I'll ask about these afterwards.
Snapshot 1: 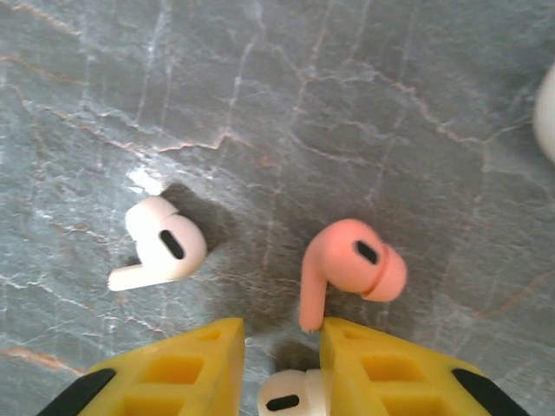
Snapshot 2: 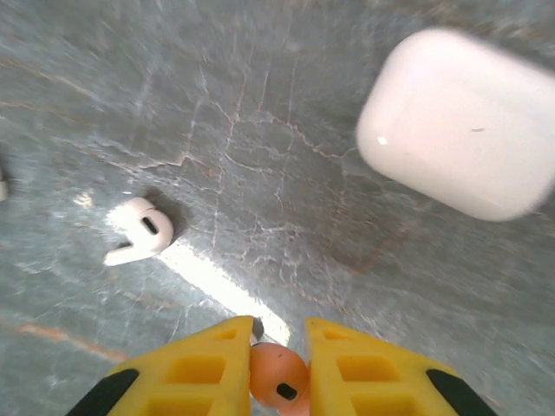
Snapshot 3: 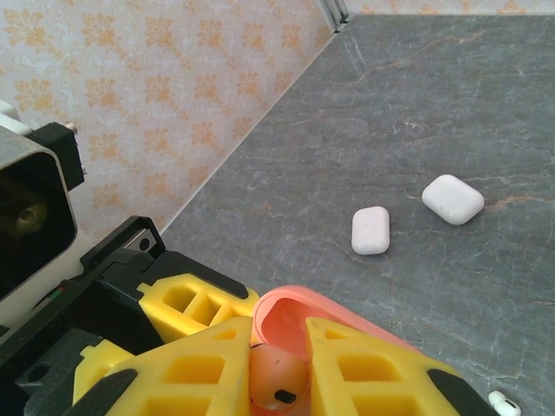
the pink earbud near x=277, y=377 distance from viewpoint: 85 mm.
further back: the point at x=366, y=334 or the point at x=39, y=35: The point at x=39, y=35.
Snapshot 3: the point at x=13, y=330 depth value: 113 mm.
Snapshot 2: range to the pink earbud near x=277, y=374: 84 mm.
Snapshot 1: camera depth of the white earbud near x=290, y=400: 92 mm.
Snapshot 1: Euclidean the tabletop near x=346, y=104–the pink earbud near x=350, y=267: 35 mm.
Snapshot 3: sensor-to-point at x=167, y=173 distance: 692 mm.
